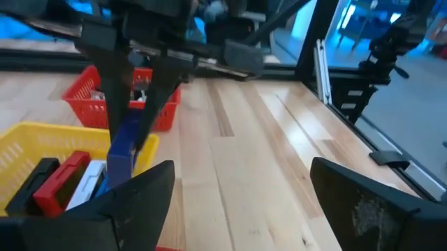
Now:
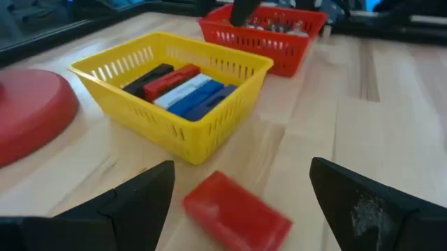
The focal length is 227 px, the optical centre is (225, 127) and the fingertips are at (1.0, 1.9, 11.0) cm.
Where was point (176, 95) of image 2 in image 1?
[84, 193]
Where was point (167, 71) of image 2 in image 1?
[52, 166]
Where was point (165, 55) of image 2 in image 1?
[38, 145]
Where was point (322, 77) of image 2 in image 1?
[191, 122]
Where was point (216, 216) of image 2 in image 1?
out of view
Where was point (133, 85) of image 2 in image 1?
[17, 199]
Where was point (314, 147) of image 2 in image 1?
[206, 188]
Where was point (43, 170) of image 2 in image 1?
out of view
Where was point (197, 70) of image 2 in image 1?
[87, 156]
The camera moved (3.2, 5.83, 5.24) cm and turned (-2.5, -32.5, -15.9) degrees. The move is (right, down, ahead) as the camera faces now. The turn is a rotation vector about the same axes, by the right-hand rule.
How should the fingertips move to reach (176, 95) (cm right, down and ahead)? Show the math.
Same point in image 1: (84, 193)
Lens distortion: small
Corrected for the turn = (84, 193) rotated by (2.5, 32.5, 15.9) degrees = (218, 155)
Shift in y = 155 - 95 = 60 px
Pixels from centre = 155 - 127 = 28 px
Depth = (focal length * move down - pixels from centre * move ahead) / shift = (227 * 5.83 - 28 * 5.24) / 60 = (1323.41 - 146.72) / 60 = 1176.69 / 60 = 19.6 cm
Right of the camera = (x - centre x) * depth / focal length = (176 - 225) * 19.6 / 227 = -4.2 cm
Down from the camera = (y - centre y) * depth / focal length = (95 - 127) * 19.6 / 227 = -2.8 cm
From the fingertips = (right, down, depth) - fingertips = (-4.2, -2.8, 19.6) - (1.0, 1.9, 11.0) = (-5.2, -4.7, 8.6) cm
If I closed now, would that point be between the fingertips? no
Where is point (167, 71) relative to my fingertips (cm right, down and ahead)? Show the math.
Same point in image 1: (52, 166)
Lens distortion: small
Corrected for the turn = (52, 166) rotated by (2.5, 32.5, 15.9) degrees = (203, 126)
Shift in y = 126 - 71 = 55 px
Pixels from centre = 126 - 127 = -1 px
Depth = (focal length * move down - pixels from centre * move ahead) / shift = (227 * 5.83 - (-1) * 5.24) / 55 = (1323.41 - (-5.24)) / 55 = 1328.65 / 55 = 24.2 cm
Right of the camera = (x - centre x) * depth / focal length = (167 - 225) * 24.2 / 227 = -6.2 cm
Down from the camera = (y - centre y) * depth / focal length = (71 - 127) * 24.2 / 227 = -6.0 cm
From the fingertips = (right, down, depth) - fingertips = (-6.2, -6.0, 24.2) - (1.0, 1.9, 11.0) = (-7.2, -7.9, 13.2) cm
If I closed now, would that point be between the fingertips? no
